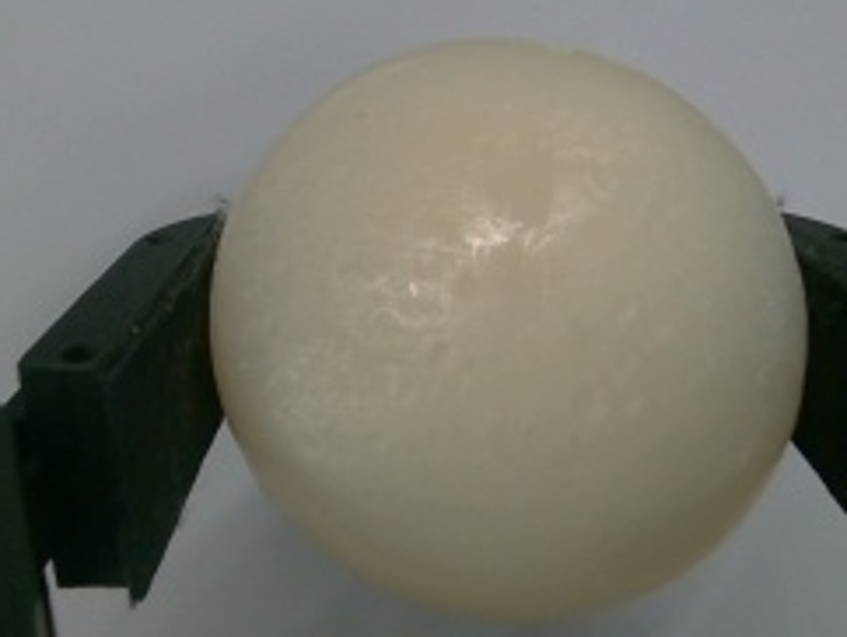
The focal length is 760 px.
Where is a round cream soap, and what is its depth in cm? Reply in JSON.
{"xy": [509, 299], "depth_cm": 7.0}
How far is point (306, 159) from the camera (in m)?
0.08
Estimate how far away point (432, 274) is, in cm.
7.1
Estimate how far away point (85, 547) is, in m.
0.07
